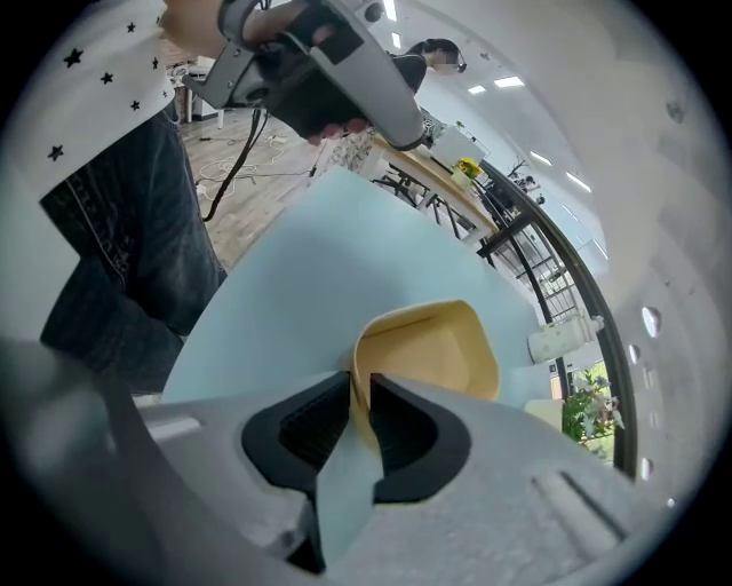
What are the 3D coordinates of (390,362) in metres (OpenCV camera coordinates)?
(0.024, 0.070, 0.149)

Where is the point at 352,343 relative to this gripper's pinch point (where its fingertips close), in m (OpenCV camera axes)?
(-0.003, 0.000, 0.045)

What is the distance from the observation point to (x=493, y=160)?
3.369 meters

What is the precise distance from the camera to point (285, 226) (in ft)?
0.588

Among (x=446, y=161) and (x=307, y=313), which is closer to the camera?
(x=307, y=313)

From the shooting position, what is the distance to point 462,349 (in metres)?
0.173

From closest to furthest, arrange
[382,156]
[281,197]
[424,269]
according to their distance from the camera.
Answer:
[424,269] < [382,156] < [281,197]

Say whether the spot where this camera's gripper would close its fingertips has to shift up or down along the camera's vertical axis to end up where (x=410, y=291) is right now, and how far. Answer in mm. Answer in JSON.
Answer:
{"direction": "up", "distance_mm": 46}

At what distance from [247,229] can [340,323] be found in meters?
1.303

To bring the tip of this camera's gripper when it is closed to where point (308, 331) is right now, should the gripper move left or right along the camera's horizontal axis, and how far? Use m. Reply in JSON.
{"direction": "left", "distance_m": 0.040}

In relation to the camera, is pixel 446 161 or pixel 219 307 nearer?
pixel 219 307

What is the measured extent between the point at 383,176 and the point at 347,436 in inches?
109.54

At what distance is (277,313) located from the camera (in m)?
0.134

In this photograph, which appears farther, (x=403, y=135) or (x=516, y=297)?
(x=516, y=297)

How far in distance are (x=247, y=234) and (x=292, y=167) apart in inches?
44.95

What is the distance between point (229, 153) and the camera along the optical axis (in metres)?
1.300

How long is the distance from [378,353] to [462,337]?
101 mm

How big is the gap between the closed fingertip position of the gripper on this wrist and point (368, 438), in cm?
8.1

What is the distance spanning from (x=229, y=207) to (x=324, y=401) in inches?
61.58

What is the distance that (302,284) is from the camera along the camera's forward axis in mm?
157

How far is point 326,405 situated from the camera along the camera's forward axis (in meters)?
0.077

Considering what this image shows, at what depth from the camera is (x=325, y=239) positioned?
0.196 metres

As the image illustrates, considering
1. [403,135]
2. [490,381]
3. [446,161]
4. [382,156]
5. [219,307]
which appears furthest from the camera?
[446,161]

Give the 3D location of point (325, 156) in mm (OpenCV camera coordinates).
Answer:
(-473, -1573, 1785)

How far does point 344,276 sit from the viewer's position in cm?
18.4

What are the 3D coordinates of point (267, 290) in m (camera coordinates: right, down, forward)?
(-0.085, 0.004, 0.138)

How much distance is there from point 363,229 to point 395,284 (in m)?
0.091
